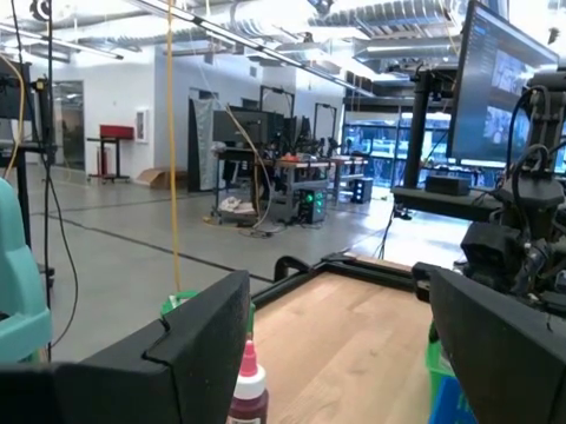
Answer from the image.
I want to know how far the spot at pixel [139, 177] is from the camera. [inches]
258.4 in

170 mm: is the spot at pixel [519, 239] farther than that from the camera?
yes

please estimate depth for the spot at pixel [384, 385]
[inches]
17.2 in

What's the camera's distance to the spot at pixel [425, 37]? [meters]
5.148 m

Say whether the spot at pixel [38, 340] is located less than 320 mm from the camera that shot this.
yes

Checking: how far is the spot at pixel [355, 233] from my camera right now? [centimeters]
466.9 cm

